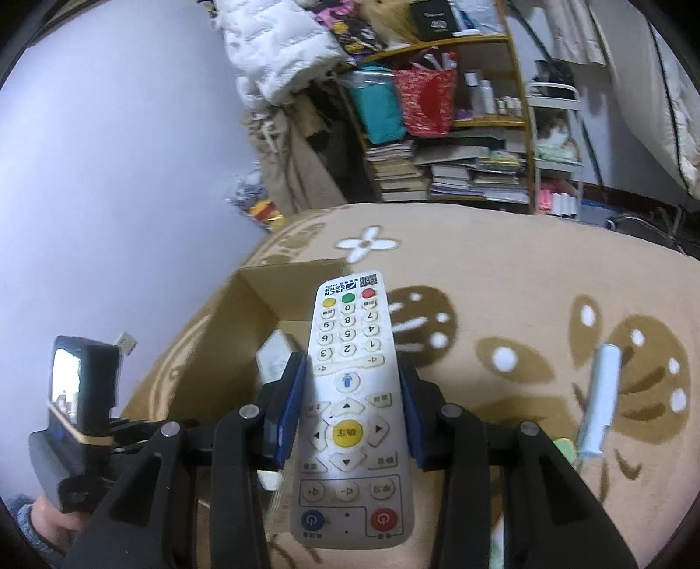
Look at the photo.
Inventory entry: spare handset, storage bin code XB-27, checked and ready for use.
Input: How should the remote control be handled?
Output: Grip its sides gently, avoiding the buttons.
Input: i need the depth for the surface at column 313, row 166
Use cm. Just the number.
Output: 107.9
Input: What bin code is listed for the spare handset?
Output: XB-27
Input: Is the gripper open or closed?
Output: It is closed around the remote control.
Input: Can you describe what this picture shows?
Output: A gripper with dark fingers holds a white remote control above a bed with a tan floral cover, with an open cardboard box beside it and cluttered shelves in the background.
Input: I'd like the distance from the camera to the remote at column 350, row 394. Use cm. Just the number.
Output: 9.8
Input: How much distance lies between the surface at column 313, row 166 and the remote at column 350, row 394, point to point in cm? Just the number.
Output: 114.9
